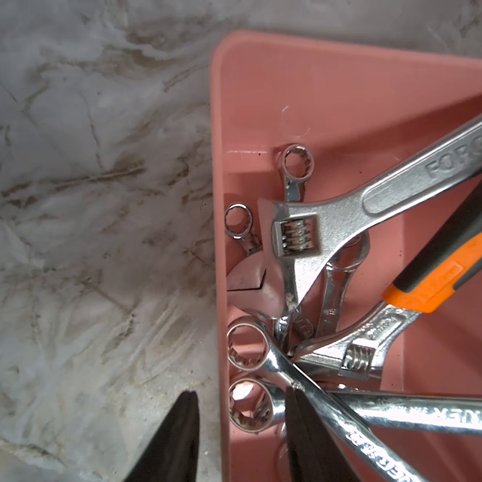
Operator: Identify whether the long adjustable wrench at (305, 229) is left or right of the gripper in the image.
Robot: right
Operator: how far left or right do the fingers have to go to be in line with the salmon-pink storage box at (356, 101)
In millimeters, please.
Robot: right: 53 millimeters
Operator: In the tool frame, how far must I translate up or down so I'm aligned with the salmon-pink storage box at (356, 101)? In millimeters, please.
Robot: up: 89 millimeters
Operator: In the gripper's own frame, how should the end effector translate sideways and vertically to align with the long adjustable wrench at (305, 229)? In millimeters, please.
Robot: right: 31 millimeters / up: 34 millimeters
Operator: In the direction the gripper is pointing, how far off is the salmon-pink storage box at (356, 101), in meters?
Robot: 0.082 meters
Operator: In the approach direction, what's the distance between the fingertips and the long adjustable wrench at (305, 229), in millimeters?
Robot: 65 millimeters
